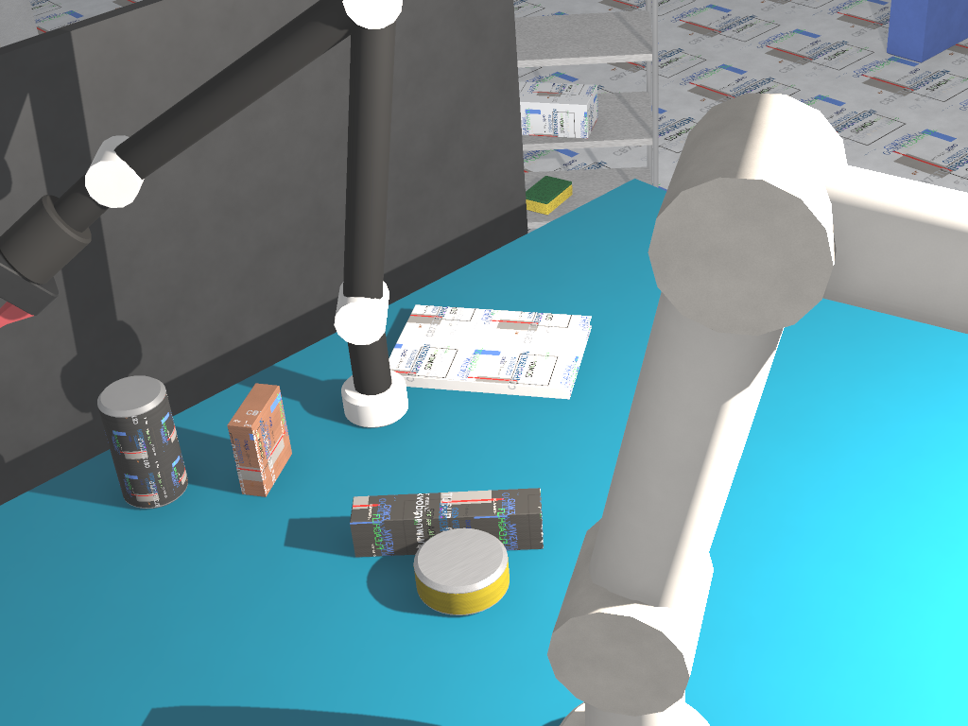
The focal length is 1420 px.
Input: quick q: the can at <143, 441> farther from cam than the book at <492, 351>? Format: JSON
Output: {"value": false}
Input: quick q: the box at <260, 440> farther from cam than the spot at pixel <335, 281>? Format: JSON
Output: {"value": false}
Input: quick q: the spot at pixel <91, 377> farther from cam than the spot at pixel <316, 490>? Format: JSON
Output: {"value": true}
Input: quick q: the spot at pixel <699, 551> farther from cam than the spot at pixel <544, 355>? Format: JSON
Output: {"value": false}
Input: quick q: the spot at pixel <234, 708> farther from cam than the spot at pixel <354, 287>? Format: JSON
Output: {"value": false}
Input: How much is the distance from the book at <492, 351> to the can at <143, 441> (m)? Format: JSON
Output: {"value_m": 0.41}
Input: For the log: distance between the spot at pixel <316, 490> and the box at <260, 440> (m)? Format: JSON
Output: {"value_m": 0.08}
